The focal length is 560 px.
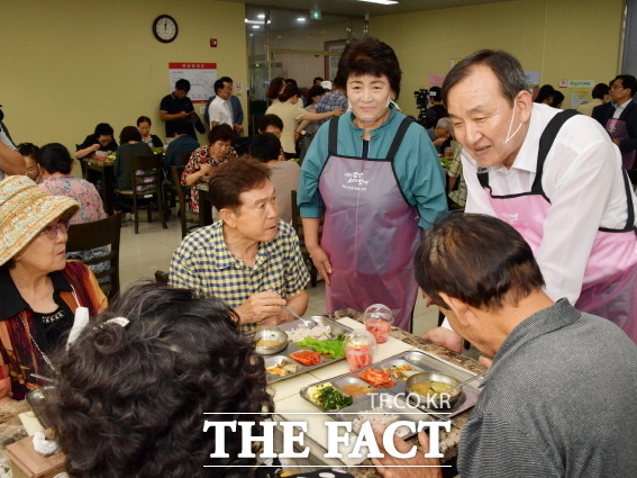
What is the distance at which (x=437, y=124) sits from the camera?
753 cm

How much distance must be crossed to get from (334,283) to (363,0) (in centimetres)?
809

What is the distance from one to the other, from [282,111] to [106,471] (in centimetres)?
660

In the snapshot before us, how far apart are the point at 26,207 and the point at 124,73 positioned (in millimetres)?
7518

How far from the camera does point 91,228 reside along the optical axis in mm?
2950

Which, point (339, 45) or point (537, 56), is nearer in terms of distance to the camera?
point (537, 56)

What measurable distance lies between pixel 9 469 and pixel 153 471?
30.7 inches

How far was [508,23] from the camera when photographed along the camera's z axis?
9.60 meters

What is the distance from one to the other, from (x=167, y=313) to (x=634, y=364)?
0.88m

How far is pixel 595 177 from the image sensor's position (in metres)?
1.55

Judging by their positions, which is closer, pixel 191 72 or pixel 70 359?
pixel 70 359

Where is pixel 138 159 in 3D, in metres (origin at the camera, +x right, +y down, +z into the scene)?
(-1.97, -0.88, 6.18)

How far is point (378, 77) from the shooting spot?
235cm

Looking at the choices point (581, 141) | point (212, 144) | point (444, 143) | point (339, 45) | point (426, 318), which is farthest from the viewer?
point (339, 45)

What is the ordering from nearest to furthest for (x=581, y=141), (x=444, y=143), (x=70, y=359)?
(x=70, y=359) < (x=581, y=141) < (x=444, y=143)

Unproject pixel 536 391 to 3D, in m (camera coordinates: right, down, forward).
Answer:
(0.38, 0.27, 0.98)

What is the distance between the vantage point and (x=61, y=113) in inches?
321

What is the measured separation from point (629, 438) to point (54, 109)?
338 inches

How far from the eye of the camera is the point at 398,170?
237 centimetres

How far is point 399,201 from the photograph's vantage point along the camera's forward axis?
242 centimetres

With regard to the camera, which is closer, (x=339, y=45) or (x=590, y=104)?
(x=590, y=104)

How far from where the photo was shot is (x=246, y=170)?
7.24 feet

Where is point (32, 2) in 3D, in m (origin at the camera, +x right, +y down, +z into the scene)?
(-3.87, -3.19, 7.64)
